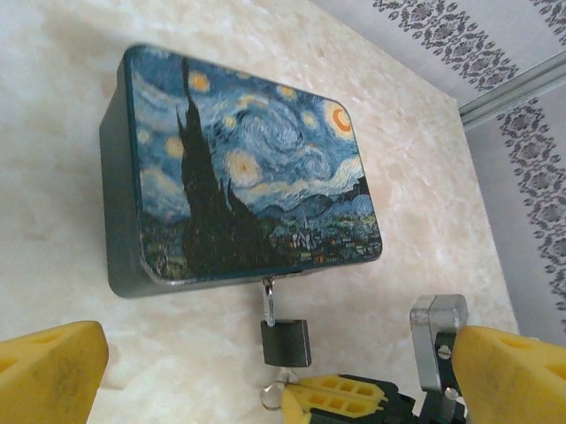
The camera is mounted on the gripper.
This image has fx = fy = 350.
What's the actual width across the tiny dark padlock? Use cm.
The tiny dark padlock measures 3.1 cm across.

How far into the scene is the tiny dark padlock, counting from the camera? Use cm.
The camera's distance to the tiny dark padlock comes out to 22.4 cm.

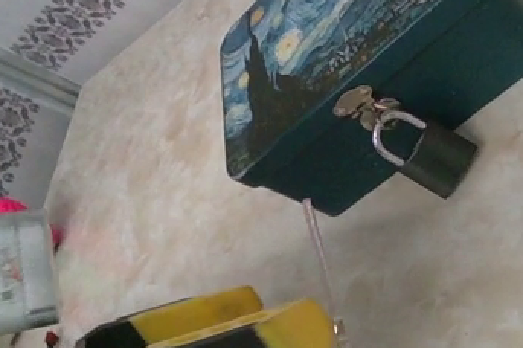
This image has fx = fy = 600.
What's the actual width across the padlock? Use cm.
The padlock measures 3.0 cm across.

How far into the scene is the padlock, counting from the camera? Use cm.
The camera's distance to the padlock comes out to 29.8 cm.

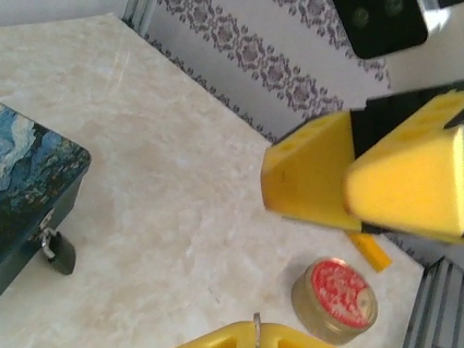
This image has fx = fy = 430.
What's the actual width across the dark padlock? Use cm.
The dark padlock measures 2.6 cm across.

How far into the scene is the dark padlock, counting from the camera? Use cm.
The camera's distance to the dark padlock comes out to 38.6 cm.

